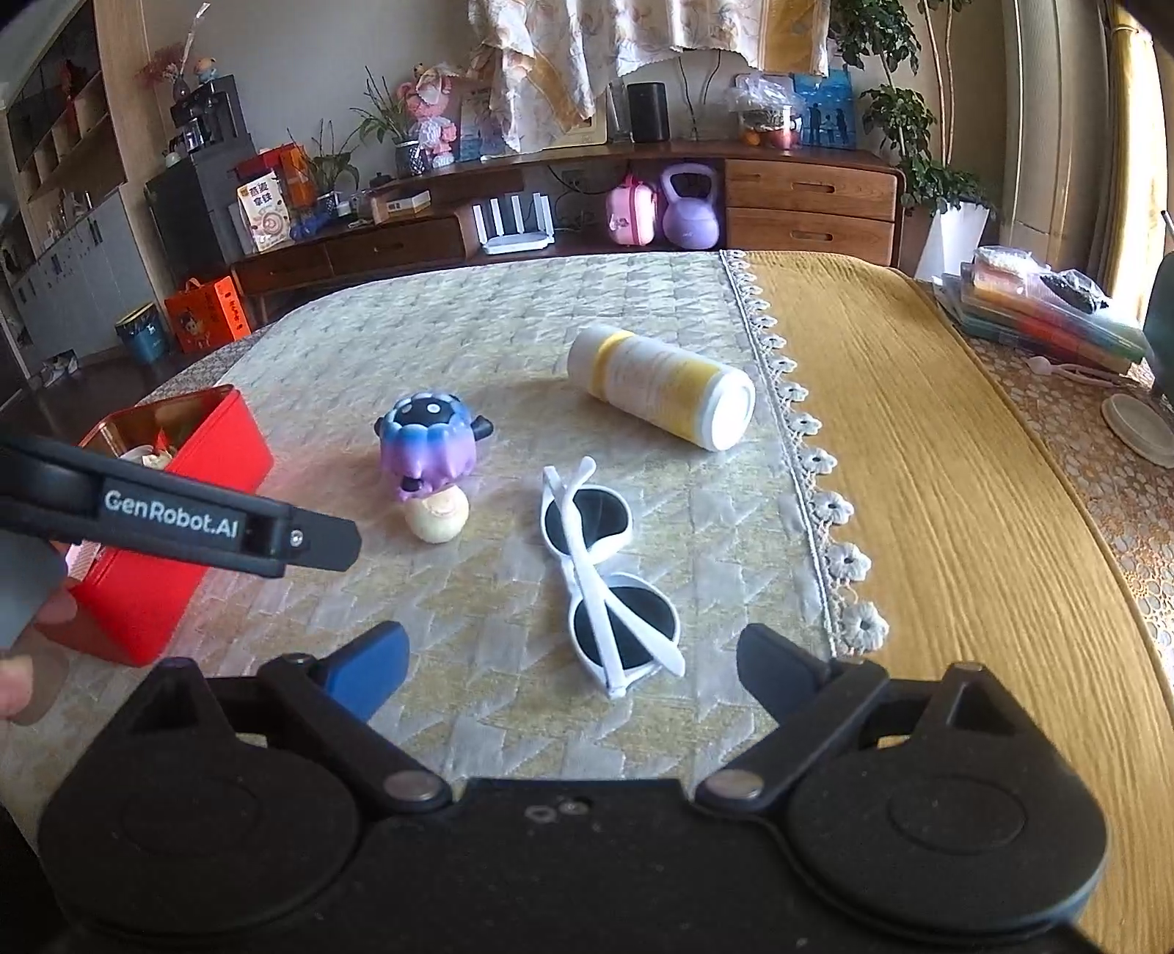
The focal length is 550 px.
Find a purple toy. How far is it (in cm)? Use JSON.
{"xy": [430, 435], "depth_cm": 25.9}
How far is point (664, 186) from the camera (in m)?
1.397
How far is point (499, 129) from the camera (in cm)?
153.2
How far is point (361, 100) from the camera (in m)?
1.573
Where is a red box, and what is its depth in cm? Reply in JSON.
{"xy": [136, 597], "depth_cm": 20.9}
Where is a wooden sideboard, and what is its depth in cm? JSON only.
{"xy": [805, 200], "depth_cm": 124.9}
